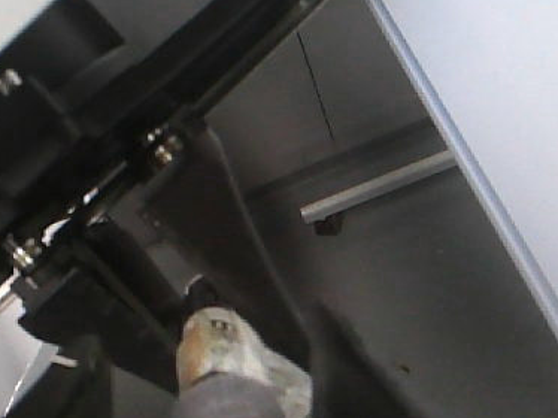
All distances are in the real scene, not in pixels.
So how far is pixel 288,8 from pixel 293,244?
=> 116.5 centimetres
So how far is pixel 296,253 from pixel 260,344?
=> 115.6 centimetres
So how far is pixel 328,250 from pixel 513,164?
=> 79.3 centimetres
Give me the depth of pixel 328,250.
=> 131.7 centimetres
